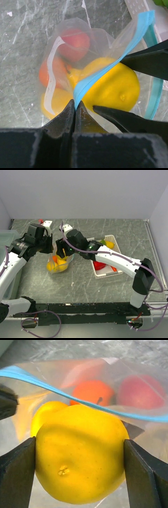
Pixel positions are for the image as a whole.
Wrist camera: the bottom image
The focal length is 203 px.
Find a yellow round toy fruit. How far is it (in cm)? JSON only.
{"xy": [77, 468], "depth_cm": 12.9}
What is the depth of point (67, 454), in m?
0.129
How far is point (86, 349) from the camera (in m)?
0.383
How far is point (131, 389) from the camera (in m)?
0.346
